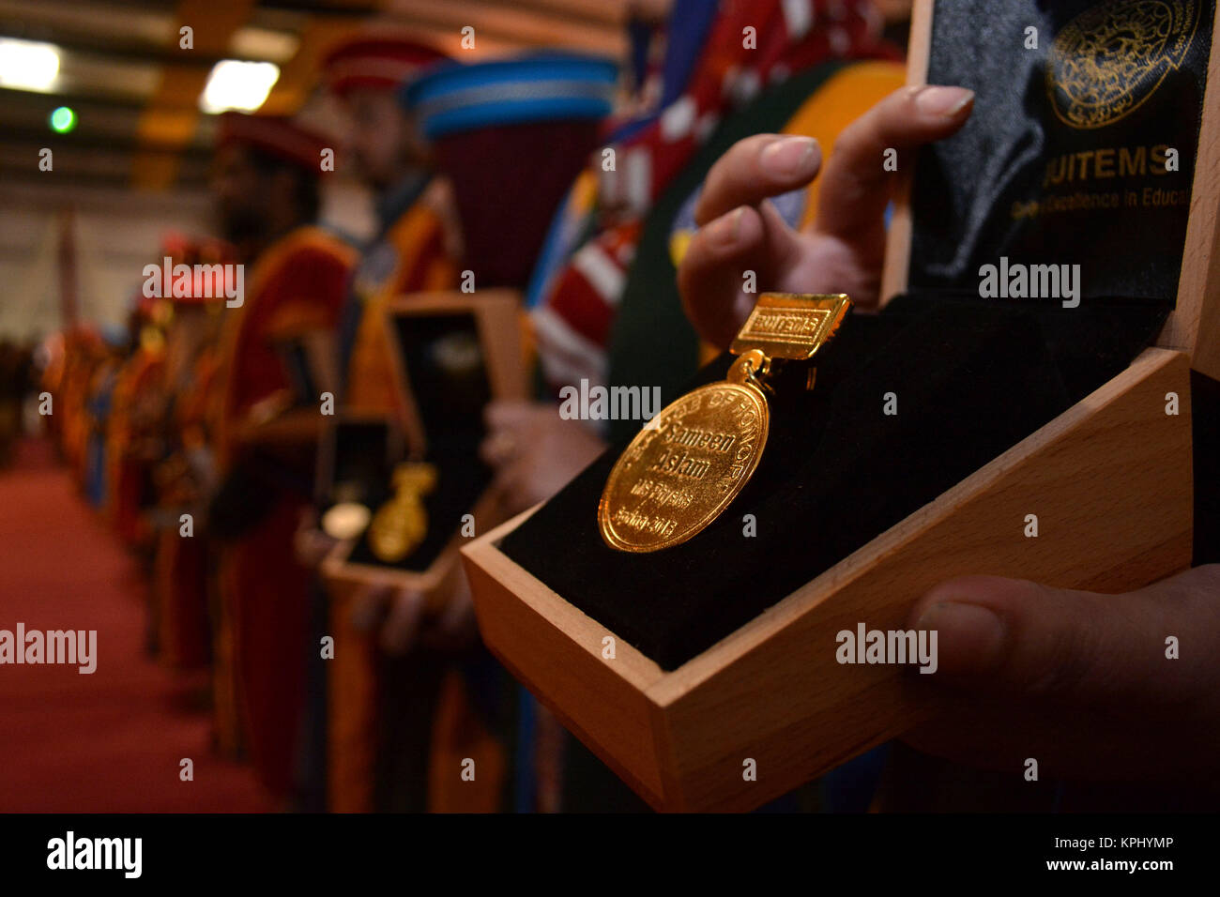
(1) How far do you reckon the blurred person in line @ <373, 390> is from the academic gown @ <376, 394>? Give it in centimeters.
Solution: Around 0.9 centimeters.
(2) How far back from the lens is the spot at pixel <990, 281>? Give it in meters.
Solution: Around 1.040 meters.
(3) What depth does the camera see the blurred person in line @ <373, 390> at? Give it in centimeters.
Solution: Around 220.3 centimeters.
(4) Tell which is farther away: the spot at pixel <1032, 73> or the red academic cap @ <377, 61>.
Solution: The red academic cap @ <377, 61>.
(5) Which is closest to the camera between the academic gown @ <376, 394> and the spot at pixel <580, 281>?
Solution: The spot at pixel <580, 281>.
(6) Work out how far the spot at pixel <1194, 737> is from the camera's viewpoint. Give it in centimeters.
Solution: Around 96.6 centimeters.
